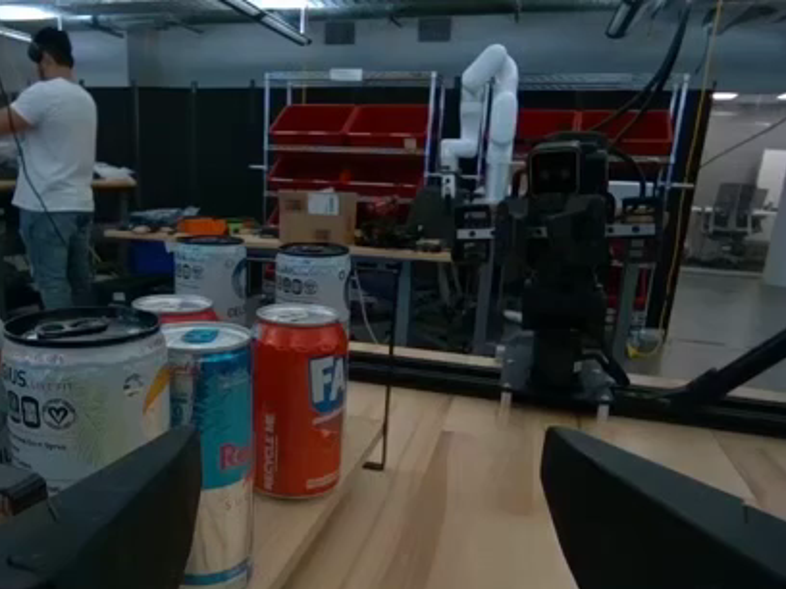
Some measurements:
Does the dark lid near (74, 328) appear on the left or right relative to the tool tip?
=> From what I can see, left.
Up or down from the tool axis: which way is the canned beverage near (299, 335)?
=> The gripper should go down.
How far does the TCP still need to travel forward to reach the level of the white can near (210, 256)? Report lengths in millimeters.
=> About 382 millimeters.
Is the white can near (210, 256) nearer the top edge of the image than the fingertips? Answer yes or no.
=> Yes.
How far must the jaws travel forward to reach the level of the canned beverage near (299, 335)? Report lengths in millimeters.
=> Approximately 266 millimeters.
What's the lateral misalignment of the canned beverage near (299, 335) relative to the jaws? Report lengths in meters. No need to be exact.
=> Roughly 0.03 meters to the left.
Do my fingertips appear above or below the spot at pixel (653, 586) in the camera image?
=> The fingertips appear above the spot at pixel (653, 586) in the camera image.
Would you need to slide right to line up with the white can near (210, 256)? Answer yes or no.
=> no
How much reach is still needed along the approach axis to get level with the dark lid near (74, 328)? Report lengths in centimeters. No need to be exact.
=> Looks like 11 centimeters.
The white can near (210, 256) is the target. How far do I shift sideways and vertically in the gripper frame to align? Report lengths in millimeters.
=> Move 102 millimeters to the left and 40 millimeters down.
